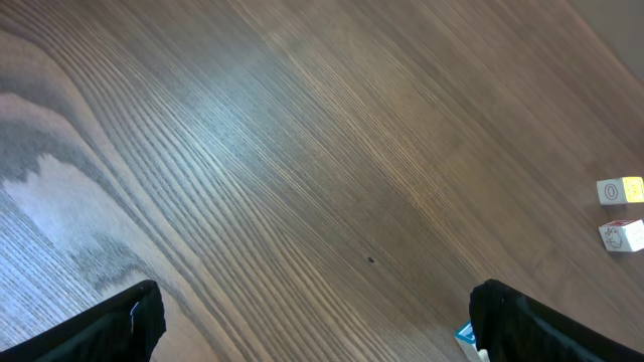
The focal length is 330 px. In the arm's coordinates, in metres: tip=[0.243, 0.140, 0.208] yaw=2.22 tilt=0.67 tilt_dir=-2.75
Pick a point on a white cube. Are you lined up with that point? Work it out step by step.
White cube: pixel (622, 231)
Where the gripper would land if lowered straight down: (274, 261)
Offset right in the picture ≈ 0.388 m
Offset up in the picture ≈ 0.033 m
Picture right, in the arm's axes = (cos(yaw), sin(yaw)) = (cos(2.22), sin(2.22)) = (-0.605, 0.797)
Picture up, in the arm's axes = (-sin(yaw), cos(yaw)) = (-0.797, -0.605)
Move = offset right * picture right + offset up * picture up = 0.388 * (-0.605, 0.797) + 0.033 * (-0.797, -0.605) = (-0.261, 0.289) m
Goal = tip + move = (0.243, 0.140) + (-0.261, 0.289) = (-0.018, 0.429) m
Length of the move = sqrt((-0.261)^2 + 0.289^2) = 0.389 m
Lined up (within 0.02 m)? 0.389 >= 0.02, so no
